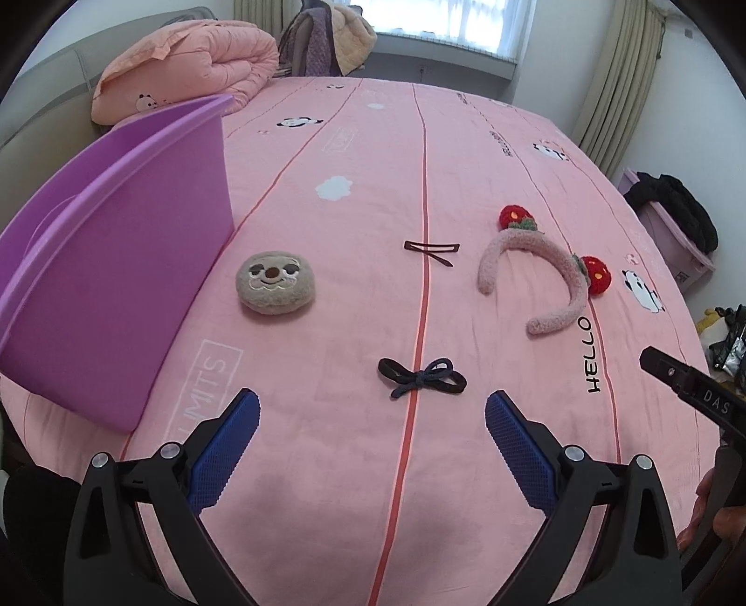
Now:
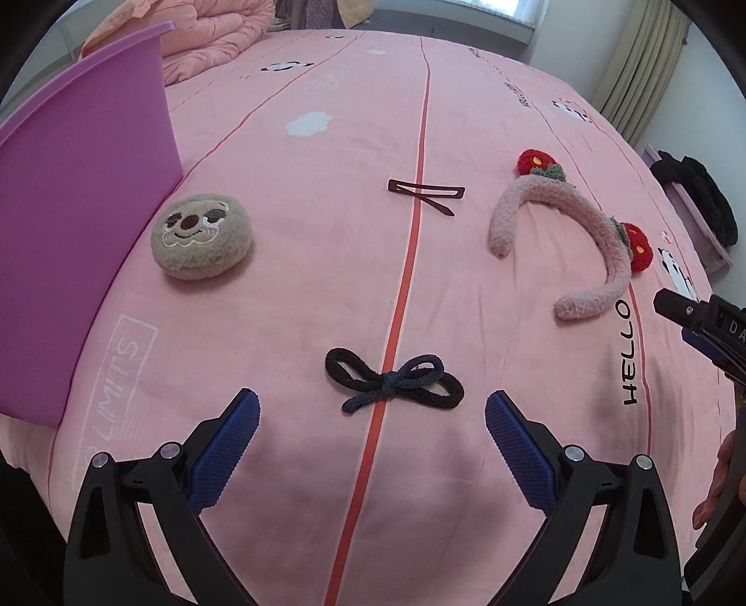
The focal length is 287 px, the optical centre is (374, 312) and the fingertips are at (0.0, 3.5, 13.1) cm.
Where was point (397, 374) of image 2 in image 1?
[424, 371]
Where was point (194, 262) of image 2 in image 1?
[279, 302]
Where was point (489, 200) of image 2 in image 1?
[478, 251]
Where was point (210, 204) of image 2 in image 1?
[285, 260]
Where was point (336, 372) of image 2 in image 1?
[386, 372]
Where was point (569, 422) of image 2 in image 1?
[542, 406]
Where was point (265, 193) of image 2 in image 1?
[313, 249]
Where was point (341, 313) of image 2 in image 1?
[382, 337]
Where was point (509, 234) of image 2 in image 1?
[492, 278]
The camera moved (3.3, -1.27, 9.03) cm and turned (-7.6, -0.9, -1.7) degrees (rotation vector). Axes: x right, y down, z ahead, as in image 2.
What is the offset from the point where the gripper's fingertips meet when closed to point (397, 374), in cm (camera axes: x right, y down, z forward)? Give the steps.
Match in image 1: (424, 371)
Lens distortion: small
With the camera's turn undone = (424, 371) rotated by (7.6, 0.9, 1.7) degrees = (427, 334)
Parallax in y = 334 - 374 = -40 px
Pixels from centre = 334 - 312 = 22 px
Depth = (focal length * move down - pixels from centre * move ahead) / parallax = (287 * (-1.27) - 22 * 9.03) / (-40) = (-364.49 - 198.66) / (-40) = -563.15 / (-40) = 14.1 cm
Right of the camera = (x - centre x) * depth / focal length = (397 - 374) * 14.1 / 287 = 1.1 cm
Down from the camera = (y - centre y) * depth / focal length = (374 - 312) * 14.1 / 287 = 3.0 cm
From the fingertips = (right, down, depth) - fingertips = (1.1, 3.0, 14.1) - (0.0, 3.5, 13.1) = (1.1, -0.5, 1.0) cm
If I closed now, would that point be between the fingertips? maybe
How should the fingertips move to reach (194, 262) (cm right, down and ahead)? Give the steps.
Match in image 1: (279, 302)
Lens distortion: too large to triangulate
Depth ≈ 15.2 cm
Right of the camera ≈ -11.2 cm
Down from the camera ≈ -3.1 cm
From the fingertips = (right, down, depth) - fingertips = (-11.2, -3.1, 15.2) - (0.0, 3.5, 13.1) = (-11.2, -6.6, 2.1) cm
If I closed now, would that point be between the fingertips? no
